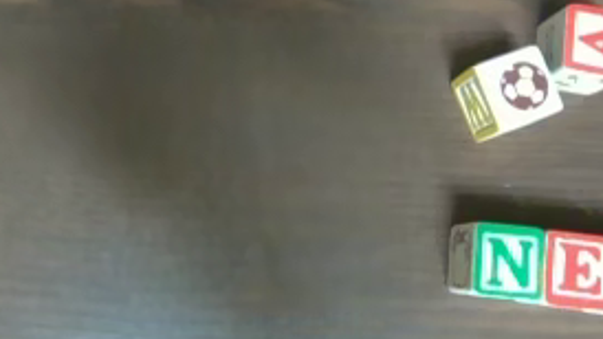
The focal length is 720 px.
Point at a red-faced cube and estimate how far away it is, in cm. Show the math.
Pixel: (584, 34)
Edges: (585, 5), (585, 93)
Size in the image = 93 - 5 = 88 px
Real size: about 3.8 cm
Depth = focal length * real size / size in the image = 720 * 3.8 / 88 = 31.1 cm
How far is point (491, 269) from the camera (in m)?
0.288
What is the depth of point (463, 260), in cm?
29.9
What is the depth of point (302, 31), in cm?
32.9
